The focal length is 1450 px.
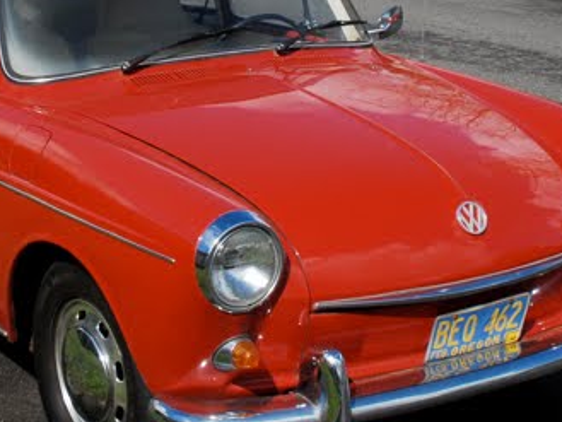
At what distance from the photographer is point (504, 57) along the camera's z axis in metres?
12.6

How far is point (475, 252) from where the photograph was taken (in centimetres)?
422

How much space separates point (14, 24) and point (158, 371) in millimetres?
1591

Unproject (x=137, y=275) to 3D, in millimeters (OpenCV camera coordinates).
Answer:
(-399, 181, 4047)

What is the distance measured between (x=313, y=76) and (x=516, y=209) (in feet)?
3.53

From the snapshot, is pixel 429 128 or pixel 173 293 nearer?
pixel 173 293

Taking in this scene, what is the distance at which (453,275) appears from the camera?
416 centimetres

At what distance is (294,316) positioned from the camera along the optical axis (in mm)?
3980

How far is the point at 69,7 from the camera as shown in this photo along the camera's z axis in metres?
5.13

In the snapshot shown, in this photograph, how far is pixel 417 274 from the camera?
4.11 meters

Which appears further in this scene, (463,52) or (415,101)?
(463,52)

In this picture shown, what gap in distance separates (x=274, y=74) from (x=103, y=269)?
129 centimetres

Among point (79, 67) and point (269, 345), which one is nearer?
point (269, 345)

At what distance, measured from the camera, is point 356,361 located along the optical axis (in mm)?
4106

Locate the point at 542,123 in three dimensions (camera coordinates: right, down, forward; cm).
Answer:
(90, -30, 508)

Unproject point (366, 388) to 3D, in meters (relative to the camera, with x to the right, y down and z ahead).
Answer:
(0.23, 0.49, 4.06)

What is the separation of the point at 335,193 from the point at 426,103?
36.6 inches

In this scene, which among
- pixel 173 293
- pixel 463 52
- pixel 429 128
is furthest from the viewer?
pixel 463 52

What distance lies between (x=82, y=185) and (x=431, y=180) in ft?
3.40

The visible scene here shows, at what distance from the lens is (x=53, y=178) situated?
4413 millimetres

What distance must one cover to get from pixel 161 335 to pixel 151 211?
345 mm

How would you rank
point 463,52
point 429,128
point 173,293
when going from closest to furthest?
point 173,293 < point 429,128 < point 463,52

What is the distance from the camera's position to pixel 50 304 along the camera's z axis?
14.8 ft
